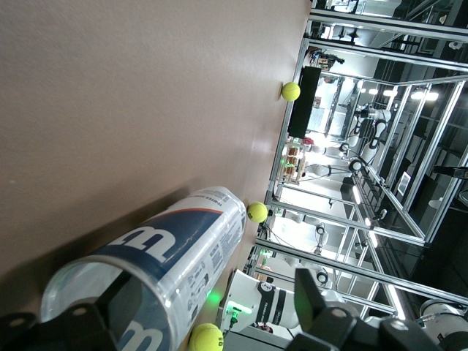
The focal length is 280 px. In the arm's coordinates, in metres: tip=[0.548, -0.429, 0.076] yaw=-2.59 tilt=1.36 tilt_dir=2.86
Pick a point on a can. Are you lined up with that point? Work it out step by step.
Can: pixel (168, 256)
Where the gripper would land, going straight down: (193, 277)
Gap right in the image ≈ 0.002 m
Gap up in the image ≈ 0.018 m
Image right, in the arm's axes = (cos(yaw), sin(yaw)) = (cos(-2.59), sin(-2.59)) = (-0.852, -0.524)
Image up, in the arm's axes = (-sin(yaw), cos(yaw)) = (0.524, -0.852)
Move = gap right × image right + gap up × image up = 0.002 × (-0.852, -0.524) + 0.018 × (0.524, -0.852) = (0.008, -0.016) m
Goal = tip + move = (0.548, -0.429) + (0.008, -0.016) = (0.556, -0.445) m
Distance to move = √(0.008² + (-0.016)²) = 0.018 m
Lined up (within 0.02 m)? 0.018 < 0.02, so yes
